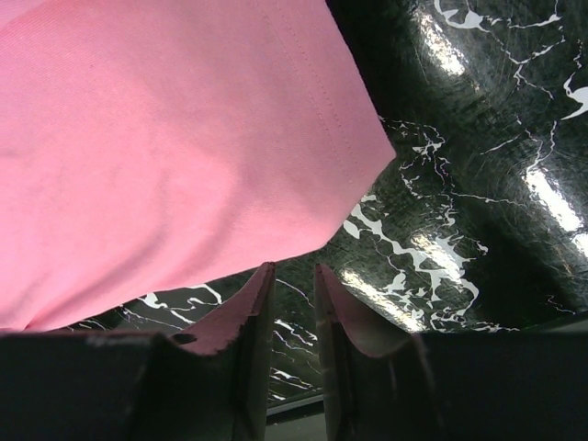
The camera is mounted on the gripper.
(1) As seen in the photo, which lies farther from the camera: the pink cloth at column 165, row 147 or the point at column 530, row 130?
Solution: pink cloth at column 165, row 147
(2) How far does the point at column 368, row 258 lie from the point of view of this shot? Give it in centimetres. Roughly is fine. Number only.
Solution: 21
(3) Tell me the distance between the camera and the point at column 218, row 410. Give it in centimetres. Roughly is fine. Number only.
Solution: 6
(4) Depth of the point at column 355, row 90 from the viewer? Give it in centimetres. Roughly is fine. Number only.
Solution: 13
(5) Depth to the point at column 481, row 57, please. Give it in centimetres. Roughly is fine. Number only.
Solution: 13
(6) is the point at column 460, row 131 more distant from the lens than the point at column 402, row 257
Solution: no
